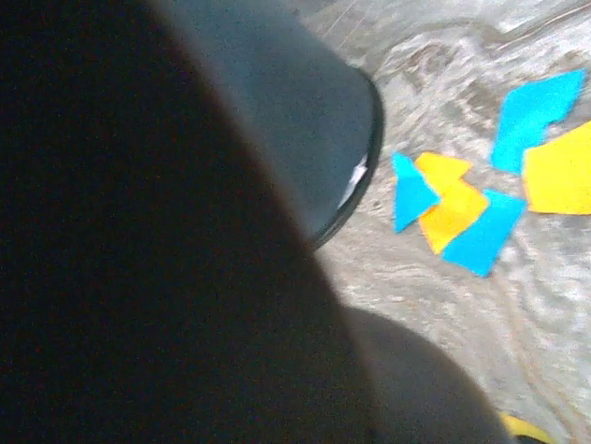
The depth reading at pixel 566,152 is 25.8 centimeters.
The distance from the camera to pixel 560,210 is 25.0 centimeters.
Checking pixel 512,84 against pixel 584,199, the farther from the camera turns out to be pixel 512,84.
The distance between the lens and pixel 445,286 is 28.9 centimeters.
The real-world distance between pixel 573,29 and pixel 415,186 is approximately 15.0 centimeters.
